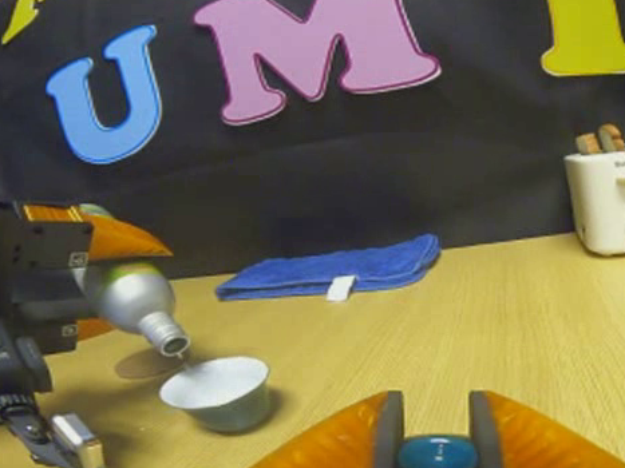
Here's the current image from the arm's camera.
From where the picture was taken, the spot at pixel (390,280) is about 58.0 cm away.
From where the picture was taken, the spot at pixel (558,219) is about 60.7 cm away.
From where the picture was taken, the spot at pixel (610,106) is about 48.5 cm away.
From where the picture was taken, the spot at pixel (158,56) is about 66.9 cm away.
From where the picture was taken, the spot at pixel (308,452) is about 10.1 cm away.
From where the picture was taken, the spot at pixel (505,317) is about 37.3 cm away.
